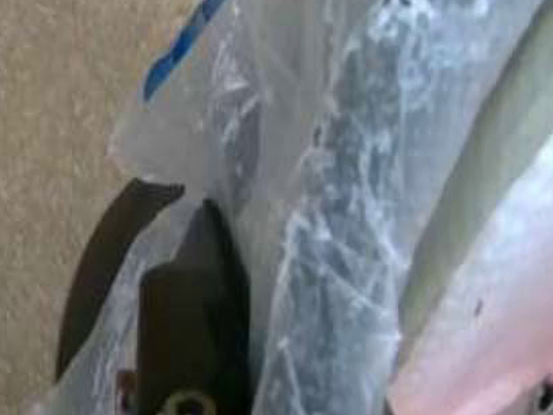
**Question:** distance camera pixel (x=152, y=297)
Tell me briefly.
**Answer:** Measured from the camera, pixel (x=152, y=297) is 4.5 inches away.

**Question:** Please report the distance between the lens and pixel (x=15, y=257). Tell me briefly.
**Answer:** The camera sees pixel (x=15, y=257) at a depth of 16.7 inches.

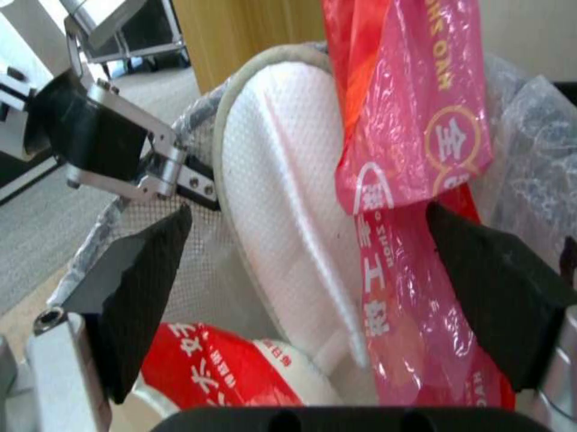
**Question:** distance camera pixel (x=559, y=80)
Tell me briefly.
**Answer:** Measured from the camera, pixel (x=559, y=80) is 27.6 inches away.

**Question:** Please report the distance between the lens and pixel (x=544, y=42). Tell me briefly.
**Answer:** The camera sees pixel (x=544, y=42) at a depth of 27.2 inches.

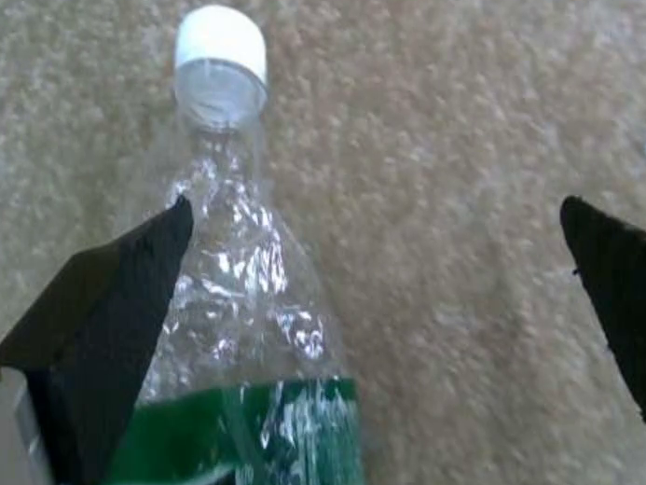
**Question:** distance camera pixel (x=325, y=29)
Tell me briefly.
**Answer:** Measured from the camera, pixel (x=325, y=29) is 6.6 inches away.

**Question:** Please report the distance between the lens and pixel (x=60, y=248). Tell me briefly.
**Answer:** The camera sees pixel (x=60, y=248) at a depth of 6.4 inches.

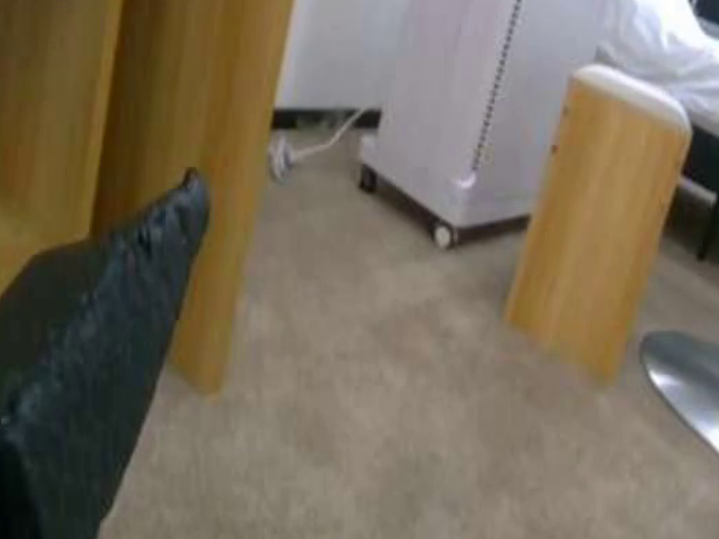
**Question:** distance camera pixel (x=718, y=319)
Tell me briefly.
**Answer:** Measured from the camera, pixel (x=718, y=319) is 66.9 inches away.

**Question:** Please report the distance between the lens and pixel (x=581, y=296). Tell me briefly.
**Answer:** The camera sees pixel (x=581, y=296) at a depth of 47.6 inches.

